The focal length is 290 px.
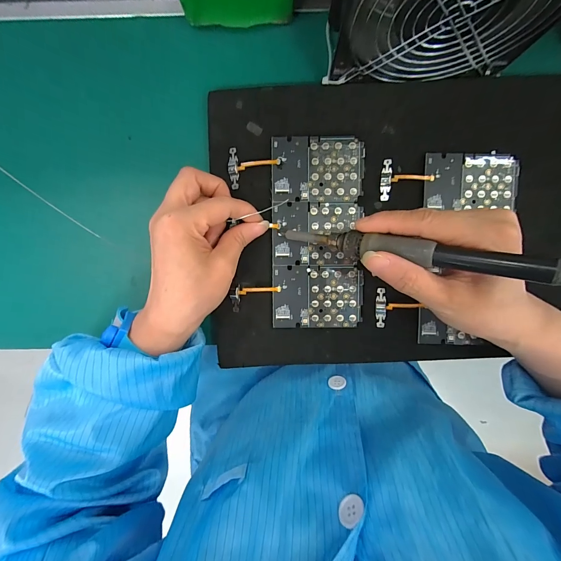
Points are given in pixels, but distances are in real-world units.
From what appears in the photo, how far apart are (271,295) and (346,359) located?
92 millimetres

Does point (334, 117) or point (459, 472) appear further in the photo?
point (334, 117)

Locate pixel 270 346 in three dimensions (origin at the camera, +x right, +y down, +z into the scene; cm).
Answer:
(-0.9, 6.1, 26.9)

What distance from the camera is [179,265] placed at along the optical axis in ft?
0.665

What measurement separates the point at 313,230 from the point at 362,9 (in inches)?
6.38

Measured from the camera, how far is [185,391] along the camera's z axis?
0.797 feet

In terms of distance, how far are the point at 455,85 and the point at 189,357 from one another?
320 millimetres

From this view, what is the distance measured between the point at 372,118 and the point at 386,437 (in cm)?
27.7

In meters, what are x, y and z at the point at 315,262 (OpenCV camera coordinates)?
(0.031, -0.016, 0.260)

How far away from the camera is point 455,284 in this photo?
0.178m

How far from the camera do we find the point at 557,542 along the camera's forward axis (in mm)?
193

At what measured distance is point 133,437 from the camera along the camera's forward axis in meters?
0.229

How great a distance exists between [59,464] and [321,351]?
222 mm

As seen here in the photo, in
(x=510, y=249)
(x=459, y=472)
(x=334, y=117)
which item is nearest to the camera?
(x=510, y=249)

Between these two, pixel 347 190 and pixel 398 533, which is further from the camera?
pixel 347 190

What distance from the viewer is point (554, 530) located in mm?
200

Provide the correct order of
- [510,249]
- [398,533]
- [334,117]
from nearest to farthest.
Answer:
1. [510,249]
2. [398,533]
3. [334,117]

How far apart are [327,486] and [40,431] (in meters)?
0.226

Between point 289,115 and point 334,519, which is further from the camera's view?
point 289,115

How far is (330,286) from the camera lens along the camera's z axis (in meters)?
0.261

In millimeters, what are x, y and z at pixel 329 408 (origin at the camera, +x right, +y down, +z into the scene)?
(50, 130, 296)

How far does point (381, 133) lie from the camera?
0.256 m

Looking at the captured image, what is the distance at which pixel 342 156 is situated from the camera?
10.02 inches
